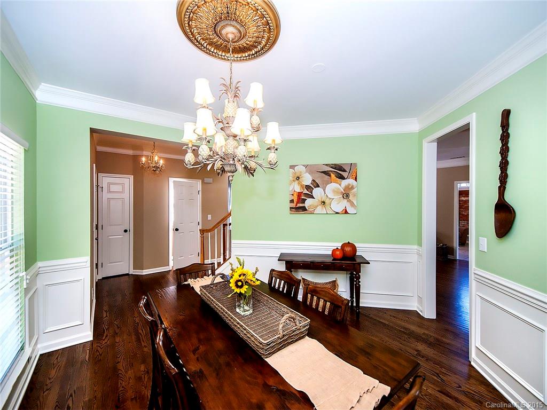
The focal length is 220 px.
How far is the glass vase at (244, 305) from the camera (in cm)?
154.8
